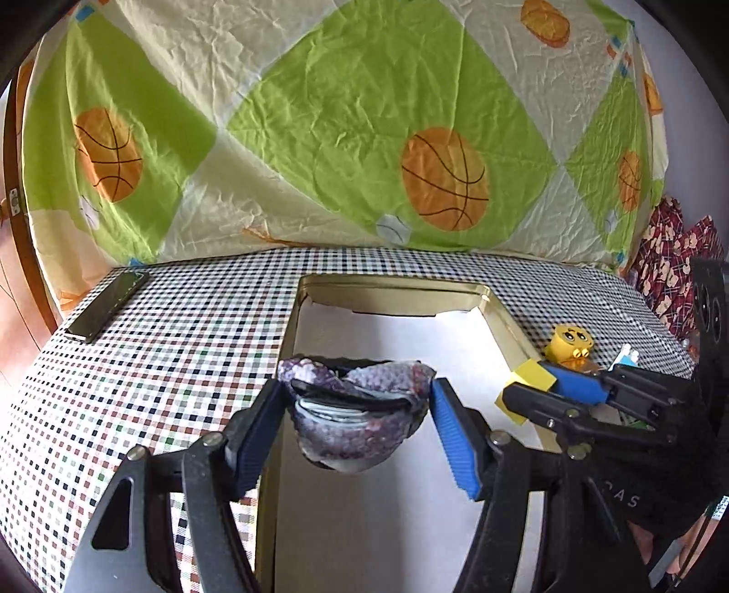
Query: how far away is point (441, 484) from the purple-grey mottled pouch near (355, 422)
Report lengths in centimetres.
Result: 10.4
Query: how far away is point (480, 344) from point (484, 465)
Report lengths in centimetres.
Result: 21.6
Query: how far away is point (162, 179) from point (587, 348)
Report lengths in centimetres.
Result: 58.7
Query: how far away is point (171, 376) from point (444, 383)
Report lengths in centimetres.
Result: 22.9
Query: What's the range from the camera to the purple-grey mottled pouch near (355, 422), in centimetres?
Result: 9.7
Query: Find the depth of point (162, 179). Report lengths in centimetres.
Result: 29.4
